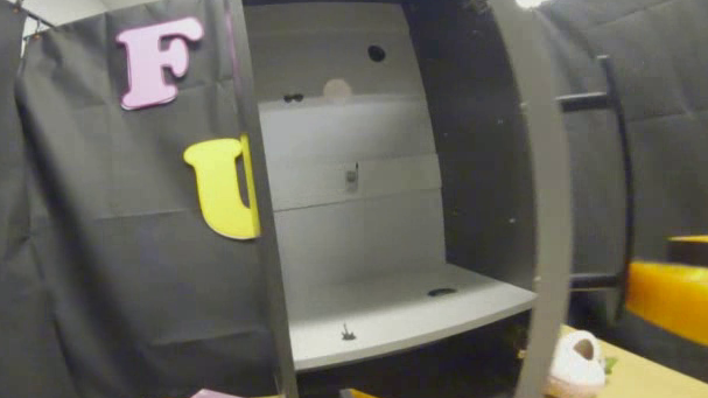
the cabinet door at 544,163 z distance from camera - 47 cm.
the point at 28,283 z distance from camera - 68 cm.
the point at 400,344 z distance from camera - 43 cm.
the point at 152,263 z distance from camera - 86 cm.
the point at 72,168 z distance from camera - 82 cm.
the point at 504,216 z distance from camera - 57 cm.
